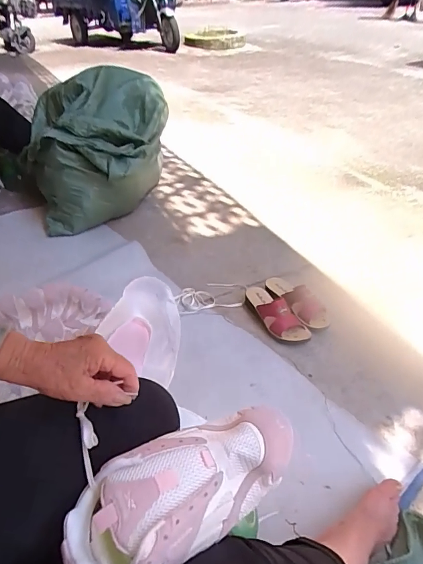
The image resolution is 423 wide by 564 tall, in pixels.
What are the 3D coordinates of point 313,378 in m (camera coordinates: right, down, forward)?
(0.235, 0.223, 0.909)

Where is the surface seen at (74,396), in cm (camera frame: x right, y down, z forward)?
(-12.8, 10.6, 36.7)

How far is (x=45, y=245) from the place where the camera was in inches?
53.20

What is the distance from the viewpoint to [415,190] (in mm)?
1684

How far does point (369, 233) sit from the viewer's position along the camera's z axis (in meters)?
1.74

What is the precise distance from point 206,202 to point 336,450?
3.603 ft

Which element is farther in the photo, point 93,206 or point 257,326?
point 93,206

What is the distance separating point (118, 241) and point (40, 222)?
0.925 feet

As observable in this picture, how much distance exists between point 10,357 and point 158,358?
0.34 m

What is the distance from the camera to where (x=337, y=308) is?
3.408 feet

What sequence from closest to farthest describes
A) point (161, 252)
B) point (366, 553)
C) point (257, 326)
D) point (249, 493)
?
point (249, 493), point (366, 553), point (257, 326), point (161, 252)

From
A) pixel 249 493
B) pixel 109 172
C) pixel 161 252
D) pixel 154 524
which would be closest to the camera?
pixel 154 524

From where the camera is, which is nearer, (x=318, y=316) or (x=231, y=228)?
(x=318, y=316)

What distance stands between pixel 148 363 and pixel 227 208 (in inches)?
39.34

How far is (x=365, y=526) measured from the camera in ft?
1.96

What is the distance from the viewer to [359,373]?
0.91 m

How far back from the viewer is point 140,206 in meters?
1.55

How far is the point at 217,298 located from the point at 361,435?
515mm

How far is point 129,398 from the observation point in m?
0.41

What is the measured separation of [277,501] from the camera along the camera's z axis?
697 millimetres

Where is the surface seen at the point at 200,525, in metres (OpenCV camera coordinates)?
(-0.010, 0.220, 0.355)

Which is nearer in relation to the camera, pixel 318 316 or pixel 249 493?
pixel 249 493

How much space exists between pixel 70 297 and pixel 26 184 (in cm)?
92.8
